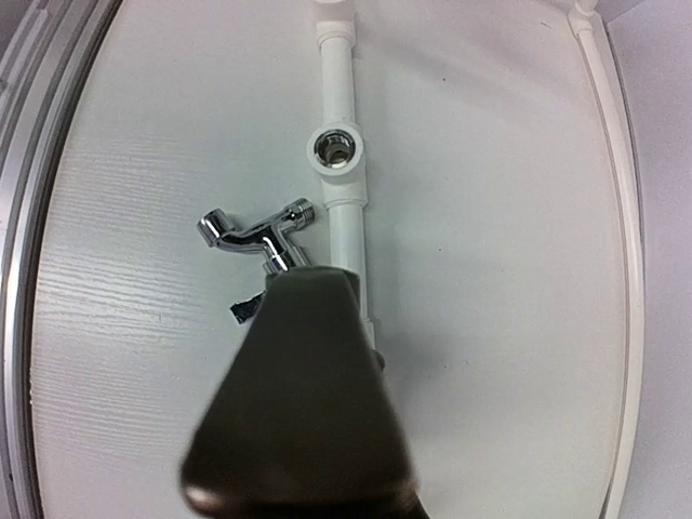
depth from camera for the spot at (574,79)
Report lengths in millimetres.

413 millimetres

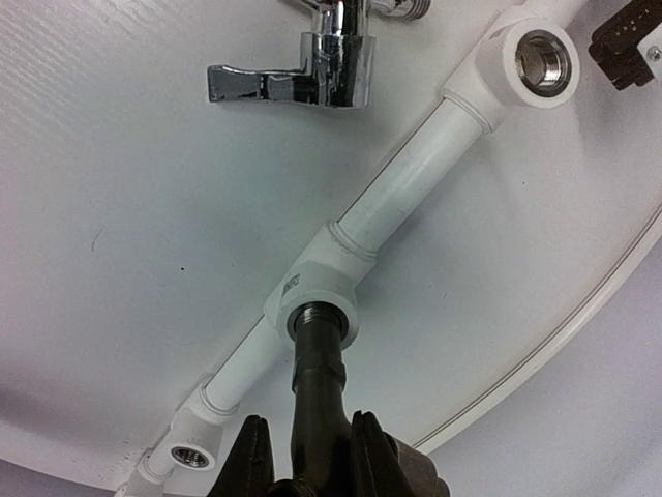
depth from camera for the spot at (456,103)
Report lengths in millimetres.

154 millimetres

